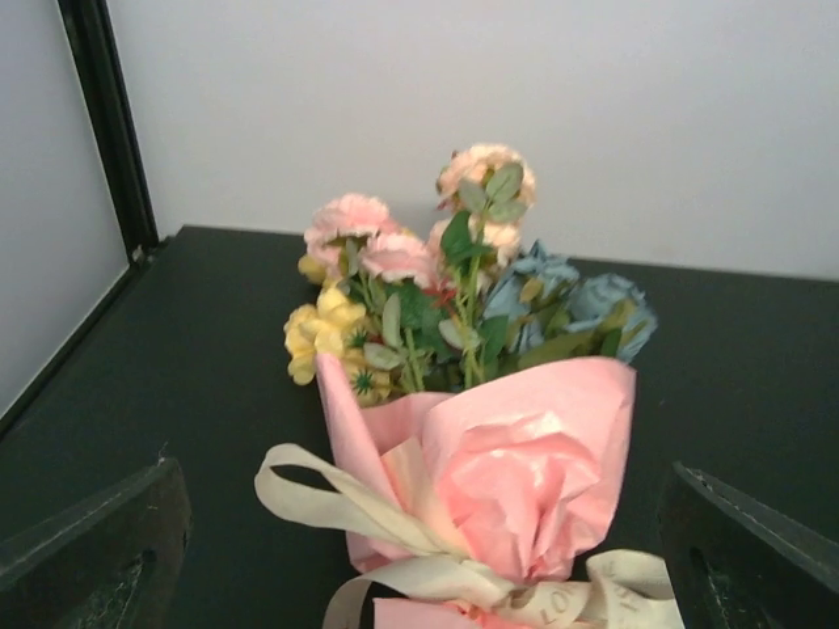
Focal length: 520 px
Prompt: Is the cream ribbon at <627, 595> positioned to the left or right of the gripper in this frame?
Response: Right

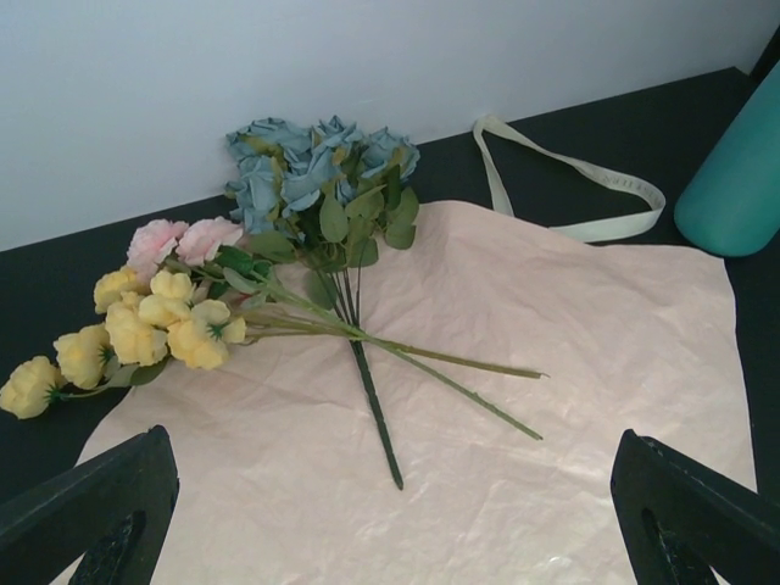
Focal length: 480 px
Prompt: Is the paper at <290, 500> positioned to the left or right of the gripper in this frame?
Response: Left

